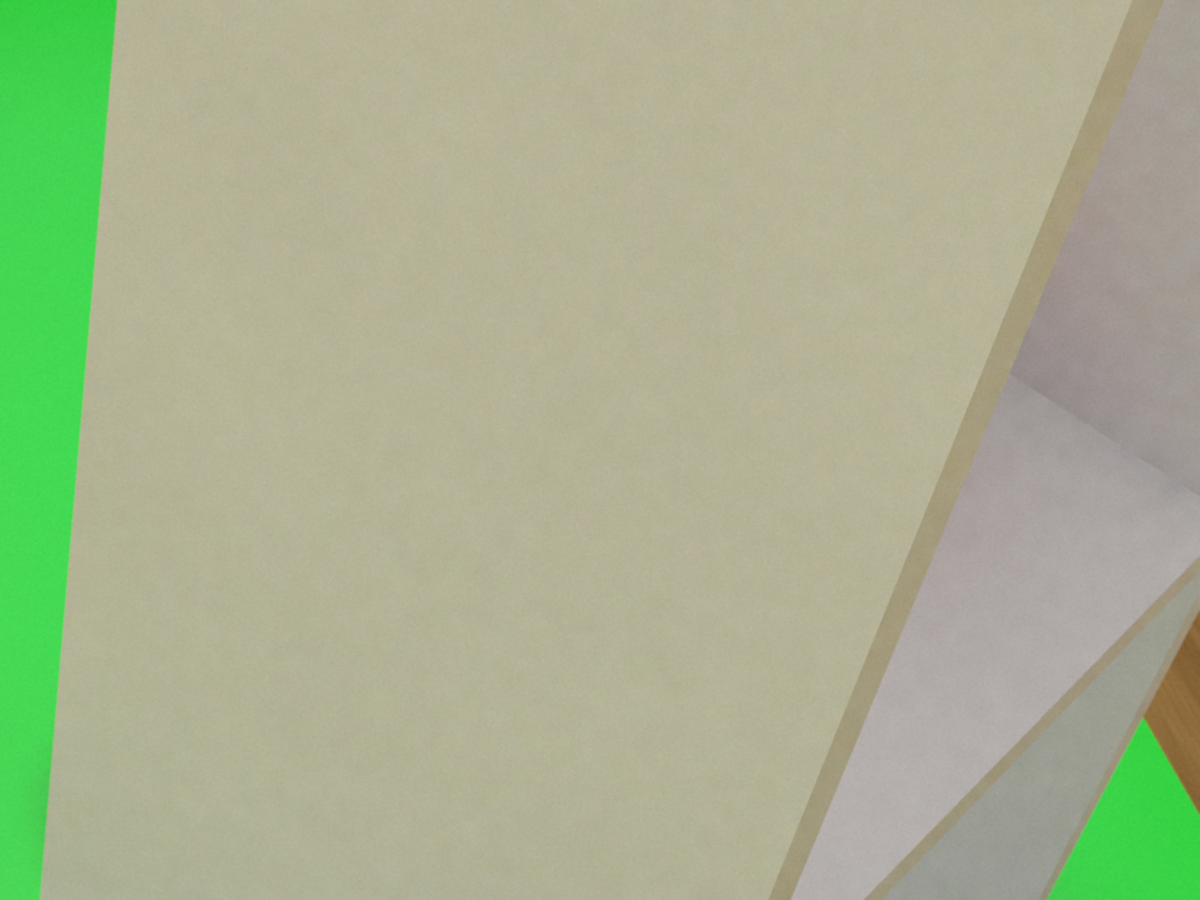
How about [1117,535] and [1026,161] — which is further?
[1117,535]

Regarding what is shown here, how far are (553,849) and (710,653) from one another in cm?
7.1

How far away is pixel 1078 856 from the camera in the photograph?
0.895 meters

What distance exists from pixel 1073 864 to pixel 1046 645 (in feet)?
1.109

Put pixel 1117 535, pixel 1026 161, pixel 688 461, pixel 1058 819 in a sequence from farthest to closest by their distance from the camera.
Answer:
pixel 1058 819, pixel 1117 535, pixel 688 461, pixel 1026 161

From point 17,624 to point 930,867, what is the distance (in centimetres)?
33.0

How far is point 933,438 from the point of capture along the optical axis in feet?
1.203

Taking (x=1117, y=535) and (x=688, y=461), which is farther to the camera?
(x=1117, y=535)

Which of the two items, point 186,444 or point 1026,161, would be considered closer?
point 1026,161

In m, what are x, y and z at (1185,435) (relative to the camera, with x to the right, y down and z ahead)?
(0.143, -0.004, 0.619)

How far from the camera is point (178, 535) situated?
501 mm

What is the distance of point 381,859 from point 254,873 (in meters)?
0.046

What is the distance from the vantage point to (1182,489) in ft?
2.052

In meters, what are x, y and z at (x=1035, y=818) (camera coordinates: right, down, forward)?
(0.122, 0.103, 0.710)

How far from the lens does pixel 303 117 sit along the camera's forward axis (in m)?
0.421

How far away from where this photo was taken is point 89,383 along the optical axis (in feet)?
1.630

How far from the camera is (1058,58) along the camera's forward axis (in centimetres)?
32.5

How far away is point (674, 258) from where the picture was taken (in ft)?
1.256

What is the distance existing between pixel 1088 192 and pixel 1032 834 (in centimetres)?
20.1

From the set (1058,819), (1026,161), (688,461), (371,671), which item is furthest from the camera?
(1058,819)

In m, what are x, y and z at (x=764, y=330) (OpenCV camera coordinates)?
(0.024, -0.018, 0.378)

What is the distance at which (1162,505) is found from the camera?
619mm

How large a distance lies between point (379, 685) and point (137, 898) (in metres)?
0.130
